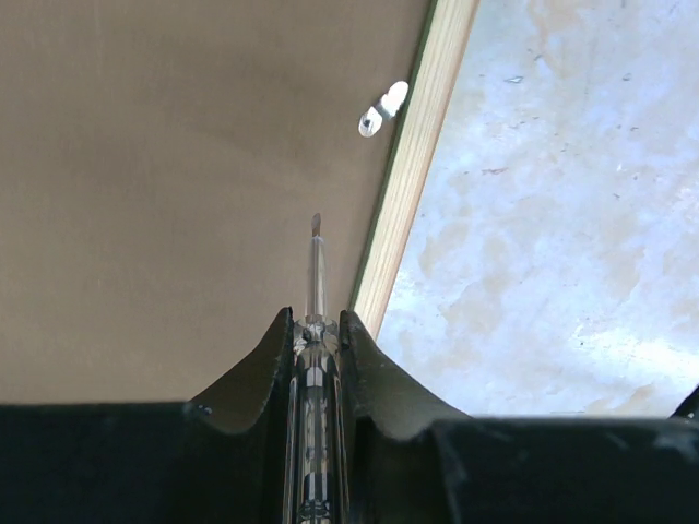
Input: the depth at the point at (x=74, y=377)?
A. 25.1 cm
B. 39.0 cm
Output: A.
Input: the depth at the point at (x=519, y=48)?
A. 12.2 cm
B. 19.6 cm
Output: B.
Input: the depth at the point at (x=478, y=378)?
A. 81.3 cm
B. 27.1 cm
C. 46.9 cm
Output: B.
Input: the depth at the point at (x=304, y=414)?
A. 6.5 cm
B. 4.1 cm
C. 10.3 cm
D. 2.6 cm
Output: C.
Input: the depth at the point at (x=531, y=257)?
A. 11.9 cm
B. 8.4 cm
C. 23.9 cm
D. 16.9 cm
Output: C.
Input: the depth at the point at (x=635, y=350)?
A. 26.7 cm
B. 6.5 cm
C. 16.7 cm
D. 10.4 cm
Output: A.
